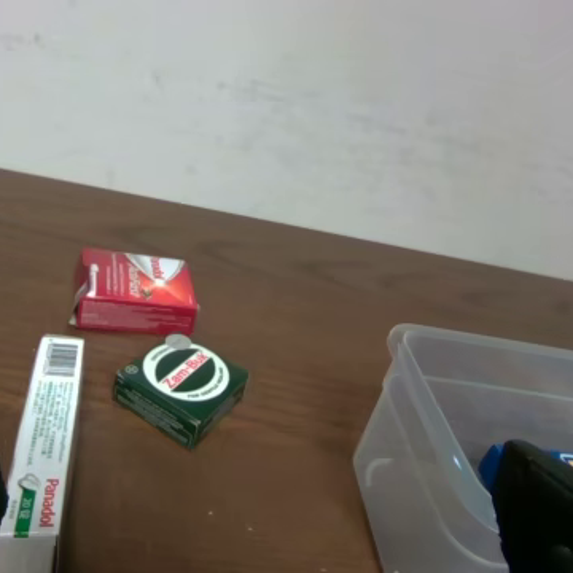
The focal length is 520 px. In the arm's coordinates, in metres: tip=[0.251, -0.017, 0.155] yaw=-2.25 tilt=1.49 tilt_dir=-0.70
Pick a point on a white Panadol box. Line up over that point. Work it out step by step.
White Panadol box: at (43, 452)
Spot straight below the gripper: below the image
Offset right in the image ~ -0.056 m
Offset up in the image ~ 0.093 m
Image right, in the arm's axes = (cos(yaw), sin(yaw)) = (cos(-2.25), sin(-2.25)) = (-0.628, -0.778)
Image up, in the arm's axes = (-sin(yaw), cos(yaw)) = (0.778, -0.628)
Move = offset right * image right + offset up * image up = -0.056 * (-0.628, -0.778) + 0.093 * (0.778, -0.628) = (0.108, -0.015) m
New position = tip + move = (0.251, -0.017) + (0.108, -0.015) = (0.359, -0.032) m
Length of the move = sqrt(0.108**2 + (-0.015)**2) = 0.109 m
Lined up already (within 0.02 m)? 0.109 >= 0.02, so no
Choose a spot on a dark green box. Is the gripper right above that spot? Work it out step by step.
Dark green box: at (180, 387)
Spot straight below the gripper: below the image
Offset right in the image ~ 0.003 m
Offset up in the image ~ 0.178 m
Image right, in the arm's axes = (cos(yaw), sin(yaw)) = (cos(-2.25), sin(-2.25)) = (-0.628, -0.778)
Image up, in the arm's axes = (-sin(yaw), cos(yaw)) = (0.778, -0.628)
Move = offset right * image right + offset up * image up = 0.003 * (-0.628, -0.778) + 0.178 * (0.778, -0.628) = (0.137, -0.114) m
New position = tip + move = (0.251, -0.017) + (0.137, -0.114) = (0.388, -0.131) m
Length of the move = sqrt(0.137**2 + (-0.114)**2) = 0.178 m
Lined up (within 0.02 m)? 0.178 >= 0.02, so no
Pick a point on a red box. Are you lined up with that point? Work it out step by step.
Red box: at (134, 288)
Spot straight below the gripper: below the image
Offset right in the image ~ -0.042 m
Offset up in the image ~ 0.265 m
Image right, in the arm's axes = (cos(yaw), sin(yaw)) = (cos(-2.25), sin(-2.25)) = (-0.628, -0.778)
Image up, in the arm's axes = (-sin(yaw), cos(yaw)) = (0.778, -0.628)
Move = offset right * image right + offset up * image up = -0.042 * (-0.628, -0.778) + 0.265 * (0.778, -0.628) = (0.233, -0.134) m
New position = tip + move = (0.251, -0.017) + (0.233, -0.134) = (0.484, -0.151) m
Length of the move = sqrt(0.233**2 + (-0.134)**2) = 0.269 m
Lined up (within 0.02 m)? 0.269 >= 0.02, so no
